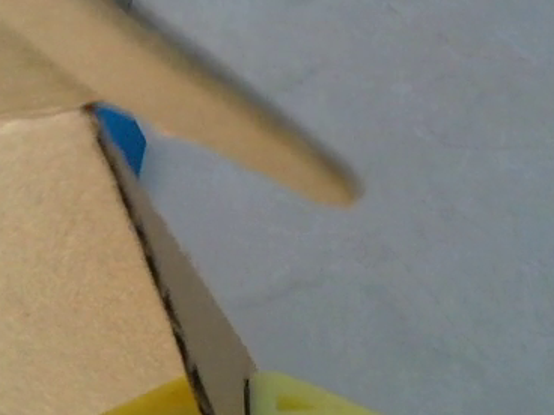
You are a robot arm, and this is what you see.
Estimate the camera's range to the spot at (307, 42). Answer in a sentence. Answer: In camera coordinates, the spot at (307, 42) has a depth of 373 millimeters.
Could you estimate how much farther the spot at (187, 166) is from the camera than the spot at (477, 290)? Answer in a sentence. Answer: Seen from the camera, the spot at (187, 166) lies further off than the spot at (477, 290) by about 67 millimeters.
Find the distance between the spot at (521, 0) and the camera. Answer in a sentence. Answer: The z-distance from the camera to the spot at (521, 0) is 362 millimeters.
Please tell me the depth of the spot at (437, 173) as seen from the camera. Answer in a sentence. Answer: From the viewpoint of this photo, the spot at (437, 173) is 304 millimeters away.
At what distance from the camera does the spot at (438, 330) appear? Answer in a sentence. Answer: Seen from the camera, the spot at (438, 330) lies at a depth of 260 millimeters.
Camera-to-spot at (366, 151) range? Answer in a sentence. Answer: The distance between the lens and the spot at (366, 151) is 319 millimeters.
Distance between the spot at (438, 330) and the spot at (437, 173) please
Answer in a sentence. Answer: The vector from the spot at (438, 330) to the spot at (437, 173) has a length of 83 millimeters.
